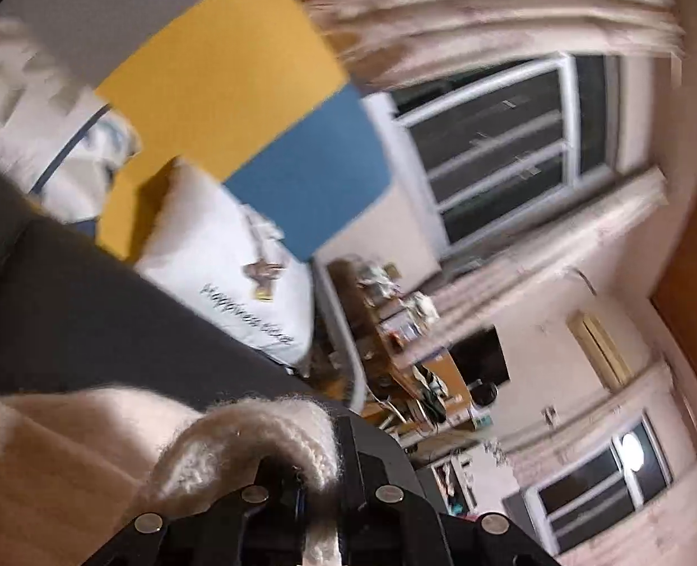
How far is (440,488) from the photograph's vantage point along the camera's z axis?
2.424 m

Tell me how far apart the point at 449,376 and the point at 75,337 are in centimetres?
236.0

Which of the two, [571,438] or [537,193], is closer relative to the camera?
[537,193]

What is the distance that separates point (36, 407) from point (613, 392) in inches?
145.48

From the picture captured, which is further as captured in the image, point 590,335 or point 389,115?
point 590,335

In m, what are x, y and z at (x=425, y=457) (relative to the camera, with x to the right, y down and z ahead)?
(0.721, 1.533, 2.764)

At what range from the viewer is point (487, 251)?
70.89 inches

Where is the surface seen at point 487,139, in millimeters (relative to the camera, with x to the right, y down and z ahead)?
(640, -675, 1403)

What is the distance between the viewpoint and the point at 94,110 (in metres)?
0.410

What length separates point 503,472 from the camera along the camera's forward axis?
247.4cm

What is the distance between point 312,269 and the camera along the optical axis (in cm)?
103.2

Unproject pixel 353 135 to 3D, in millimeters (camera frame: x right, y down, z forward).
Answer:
(19, -407, 889)

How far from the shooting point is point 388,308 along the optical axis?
1.464m

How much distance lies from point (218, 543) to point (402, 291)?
5.792ft

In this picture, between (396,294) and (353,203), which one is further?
(396,294)

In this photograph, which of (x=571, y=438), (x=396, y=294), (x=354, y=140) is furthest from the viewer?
(x=571, y=438)

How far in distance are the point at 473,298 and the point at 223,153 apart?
1.433 meters

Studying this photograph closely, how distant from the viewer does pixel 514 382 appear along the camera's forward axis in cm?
290.1

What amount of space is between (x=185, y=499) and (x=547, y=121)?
190.3 cm

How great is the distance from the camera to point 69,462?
0.333 ft

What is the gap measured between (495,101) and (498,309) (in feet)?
3.565

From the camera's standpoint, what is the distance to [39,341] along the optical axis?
0.431 ft

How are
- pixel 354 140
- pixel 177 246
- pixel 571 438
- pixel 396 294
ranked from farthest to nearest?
pixel 571 438
pixel 396 294
pixel 354 140
pixel 177 246
